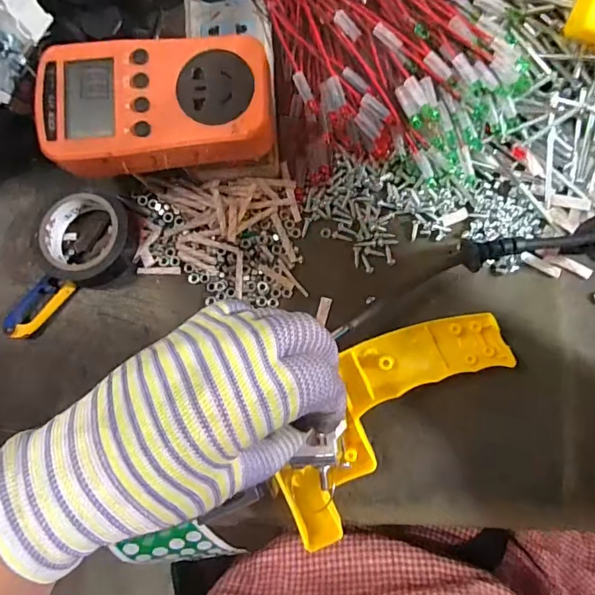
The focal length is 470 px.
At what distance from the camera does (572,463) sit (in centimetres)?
29.1

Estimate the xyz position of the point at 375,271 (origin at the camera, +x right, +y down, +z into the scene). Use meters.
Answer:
(0.051, -0.017, 0.307)

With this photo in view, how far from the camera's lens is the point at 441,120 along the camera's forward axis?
0.931 ft

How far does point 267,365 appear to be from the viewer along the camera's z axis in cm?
18.7

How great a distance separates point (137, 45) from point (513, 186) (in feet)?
0.797

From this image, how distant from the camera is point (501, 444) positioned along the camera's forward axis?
0.297 meters

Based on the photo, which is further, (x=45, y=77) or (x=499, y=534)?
(x=499, y=534)

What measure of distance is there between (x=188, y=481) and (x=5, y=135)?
0.898ft

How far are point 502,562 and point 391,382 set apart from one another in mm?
200

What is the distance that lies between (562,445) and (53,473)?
0.283 meters

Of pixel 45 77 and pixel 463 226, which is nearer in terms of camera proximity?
pixel 45 77

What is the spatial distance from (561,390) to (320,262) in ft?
0.564

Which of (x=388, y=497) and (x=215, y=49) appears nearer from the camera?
(x=215, y=49)

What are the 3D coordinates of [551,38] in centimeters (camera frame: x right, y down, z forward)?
(16.0, -16.3, 29.6)

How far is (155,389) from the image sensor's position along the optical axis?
182 millimetres

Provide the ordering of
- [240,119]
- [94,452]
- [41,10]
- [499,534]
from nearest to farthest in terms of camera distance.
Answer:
[94,452]
[240,119]
[41,10]
[499,534]

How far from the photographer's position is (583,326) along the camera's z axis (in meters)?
0.299

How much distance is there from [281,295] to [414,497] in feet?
0.502

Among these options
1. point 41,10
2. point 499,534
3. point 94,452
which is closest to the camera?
point 94,452

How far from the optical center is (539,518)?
0.290 m

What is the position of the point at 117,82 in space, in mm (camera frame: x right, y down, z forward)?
(-99, -117, 257)

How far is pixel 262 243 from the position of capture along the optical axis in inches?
12.04

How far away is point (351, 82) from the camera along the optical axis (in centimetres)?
28.4
